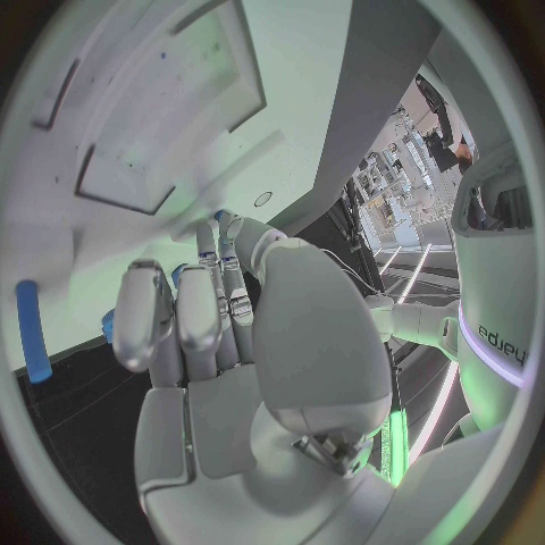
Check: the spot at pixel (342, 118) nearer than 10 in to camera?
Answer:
Yes
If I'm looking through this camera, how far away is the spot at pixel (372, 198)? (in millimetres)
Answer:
~2521 mm
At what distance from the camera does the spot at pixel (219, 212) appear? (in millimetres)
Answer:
~125 mm
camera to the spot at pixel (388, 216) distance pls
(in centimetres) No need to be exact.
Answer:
~258 cm
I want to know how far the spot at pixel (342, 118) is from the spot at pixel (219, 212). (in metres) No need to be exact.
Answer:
~0.14 m
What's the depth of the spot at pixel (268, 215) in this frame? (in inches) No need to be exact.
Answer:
~9 in
